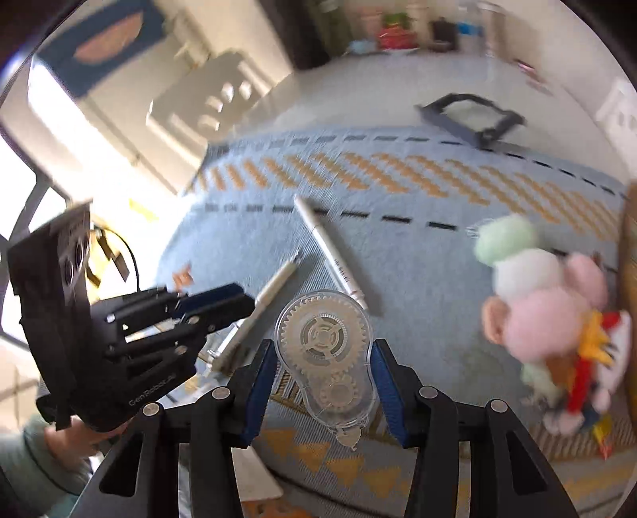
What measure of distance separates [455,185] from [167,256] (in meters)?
0.357

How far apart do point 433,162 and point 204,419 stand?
0.271 metres

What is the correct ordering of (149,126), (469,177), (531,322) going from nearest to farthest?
(531,322) < (469,177) < (149,126)

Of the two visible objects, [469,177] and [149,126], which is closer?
[469,177]

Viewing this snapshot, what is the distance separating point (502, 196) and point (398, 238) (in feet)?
0.381

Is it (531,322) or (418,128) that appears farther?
(418,128)

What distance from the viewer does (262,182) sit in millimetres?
284

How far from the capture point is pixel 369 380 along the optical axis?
112 millimetres

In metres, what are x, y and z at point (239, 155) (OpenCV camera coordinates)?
(-0.132, -0.202, 0.342)

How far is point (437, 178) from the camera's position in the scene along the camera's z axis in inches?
7.99

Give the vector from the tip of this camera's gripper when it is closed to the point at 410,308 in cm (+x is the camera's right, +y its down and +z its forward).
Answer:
(6.2, -1.8, 3.5)

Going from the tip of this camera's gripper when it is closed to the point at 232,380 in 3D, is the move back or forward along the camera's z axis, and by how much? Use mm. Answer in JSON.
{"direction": "back", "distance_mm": 45}

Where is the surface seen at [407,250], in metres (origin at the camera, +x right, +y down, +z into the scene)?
(0.068, -0.025, 0.184)

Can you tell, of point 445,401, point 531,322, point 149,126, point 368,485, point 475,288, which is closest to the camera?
point 445,401

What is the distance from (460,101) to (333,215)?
28.2cm

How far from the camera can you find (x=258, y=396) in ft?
0.269

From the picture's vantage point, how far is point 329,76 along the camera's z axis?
0.420 m

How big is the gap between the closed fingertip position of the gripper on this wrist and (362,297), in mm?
62

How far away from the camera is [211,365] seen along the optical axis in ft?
0.642

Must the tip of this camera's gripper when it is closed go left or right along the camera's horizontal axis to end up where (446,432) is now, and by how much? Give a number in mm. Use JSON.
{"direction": "right", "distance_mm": 35}

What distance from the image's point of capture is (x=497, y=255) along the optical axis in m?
0.137

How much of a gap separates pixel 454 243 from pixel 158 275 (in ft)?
1.140

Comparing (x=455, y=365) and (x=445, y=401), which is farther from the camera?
(x=455, y=365)

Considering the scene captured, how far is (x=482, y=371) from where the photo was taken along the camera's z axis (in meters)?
0.128

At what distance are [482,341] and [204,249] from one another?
0.290 m

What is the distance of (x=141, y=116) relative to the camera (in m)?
0.568

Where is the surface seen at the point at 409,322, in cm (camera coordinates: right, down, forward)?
(6.1, 2.8, 16.1)
